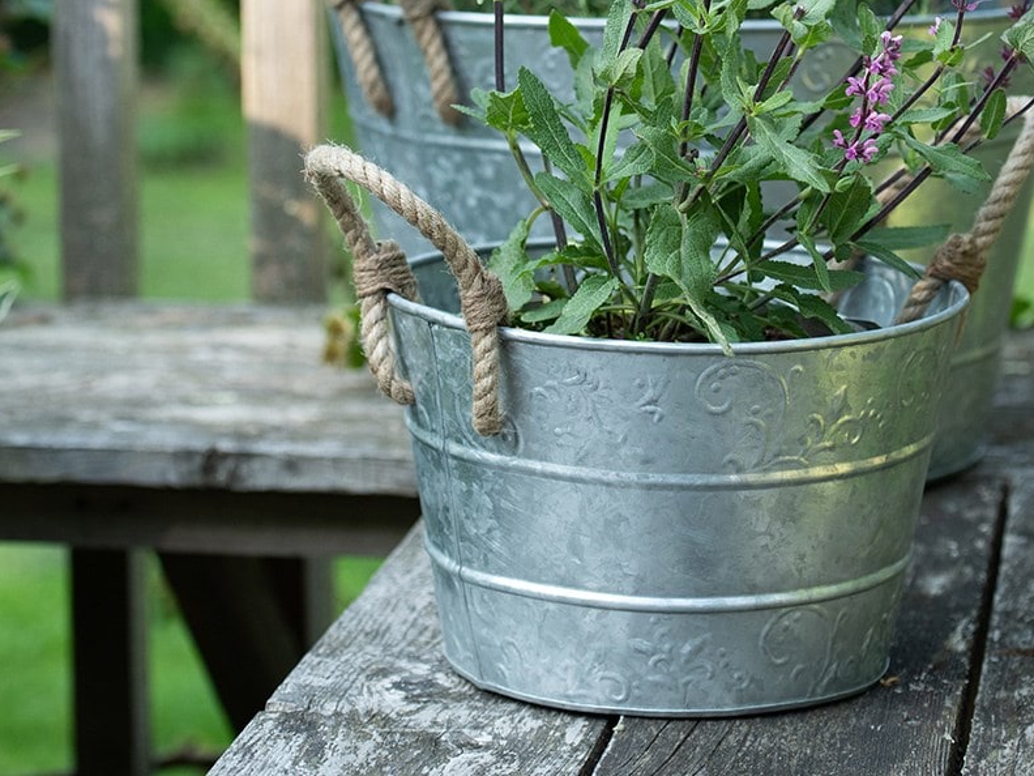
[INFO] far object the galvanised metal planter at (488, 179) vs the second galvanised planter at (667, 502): The galvanised metal planter.
